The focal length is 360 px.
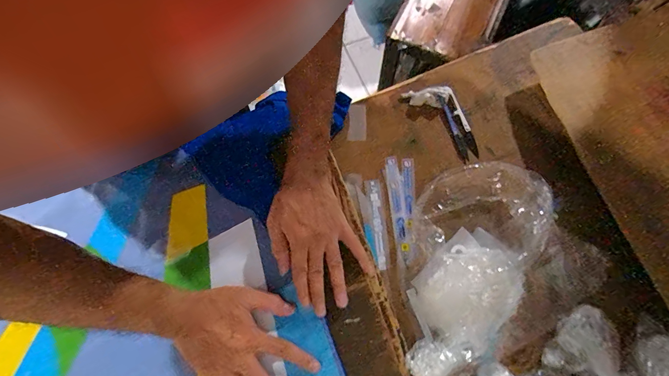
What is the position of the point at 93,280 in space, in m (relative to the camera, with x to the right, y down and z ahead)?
(-0.235, 0.090, 0.348)

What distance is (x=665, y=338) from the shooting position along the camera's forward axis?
414 mm

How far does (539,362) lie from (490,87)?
15.59 inches

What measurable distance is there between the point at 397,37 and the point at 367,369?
0.75 metres

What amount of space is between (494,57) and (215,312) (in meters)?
0.55

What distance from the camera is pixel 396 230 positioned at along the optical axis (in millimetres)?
516

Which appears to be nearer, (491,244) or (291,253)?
(291,253)

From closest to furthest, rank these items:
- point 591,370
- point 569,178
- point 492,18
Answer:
point 591,370
point 569,178
point 492,18

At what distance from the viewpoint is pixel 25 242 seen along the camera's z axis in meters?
0.32

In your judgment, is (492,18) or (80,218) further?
(492,18)

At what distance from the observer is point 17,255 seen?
1.024ft

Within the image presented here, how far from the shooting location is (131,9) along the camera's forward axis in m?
0.44

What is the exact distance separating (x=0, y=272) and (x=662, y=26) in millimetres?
1042

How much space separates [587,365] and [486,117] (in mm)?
356

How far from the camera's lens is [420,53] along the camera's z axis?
857 millimetres

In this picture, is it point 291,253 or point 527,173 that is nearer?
point 291,253

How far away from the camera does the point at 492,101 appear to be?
1.836 feet

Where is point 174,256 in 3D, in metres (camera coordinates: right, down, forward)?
(-0.216, 0.093, 0.481)

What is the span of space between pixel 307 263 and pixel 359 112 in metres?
0.26

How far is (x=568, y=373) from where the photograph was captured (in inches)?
17.08

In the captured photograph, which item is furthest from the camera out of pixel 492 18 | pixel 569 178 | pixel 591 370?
pixel 492 18

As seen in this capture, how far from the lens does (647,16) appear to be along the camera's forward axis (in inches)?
27.13

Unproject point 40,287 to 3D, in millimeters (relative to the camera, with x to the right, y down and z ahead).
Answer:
(-261, 89, 316)
